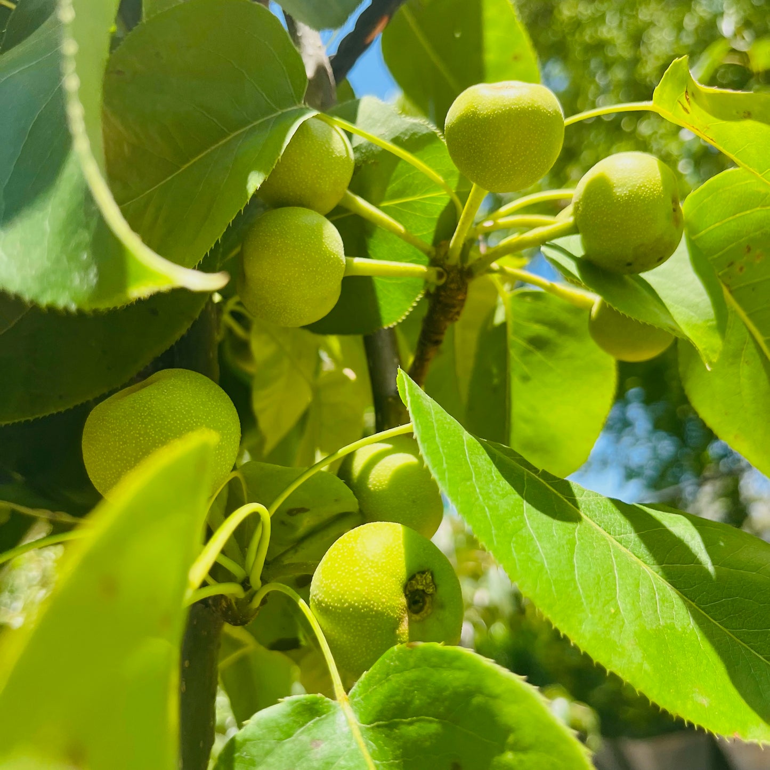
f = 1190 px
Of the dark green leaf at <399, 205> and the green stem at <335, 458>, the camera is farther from the dark green leaf.
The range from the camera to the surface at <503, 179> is 26.6 cm.
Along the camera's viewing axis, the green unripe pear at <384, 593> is 23.1 cm out.
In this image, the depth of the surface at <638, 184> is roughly 26.5 cm.
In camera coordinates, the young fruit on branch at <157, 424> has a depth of 23.3 cm.
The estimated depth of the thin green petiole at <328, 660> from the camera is 23.0 cm.
